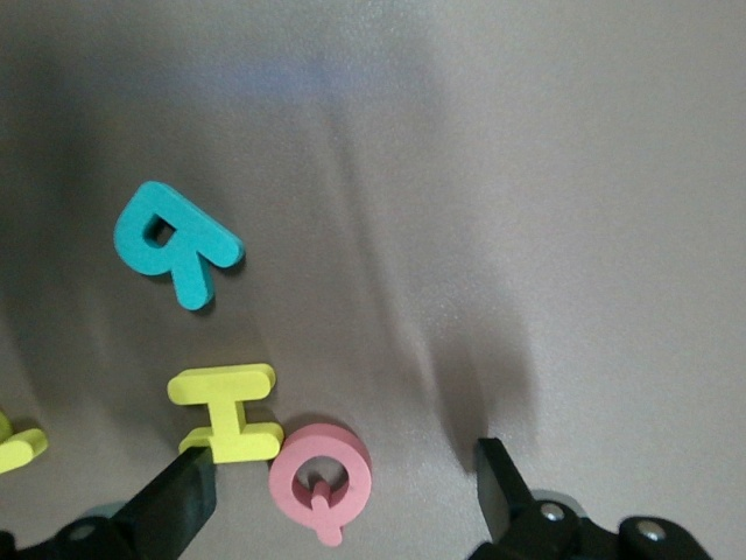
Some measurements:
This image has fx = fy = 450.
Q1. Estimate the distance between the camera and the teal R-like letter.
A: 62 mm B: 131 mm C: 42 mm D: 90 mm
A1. B

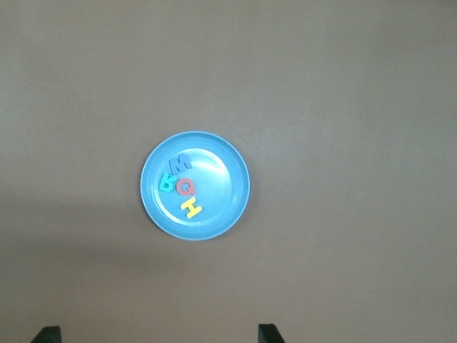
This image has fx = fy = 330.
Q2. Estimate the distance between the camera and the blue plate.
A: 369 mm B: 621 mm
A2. B

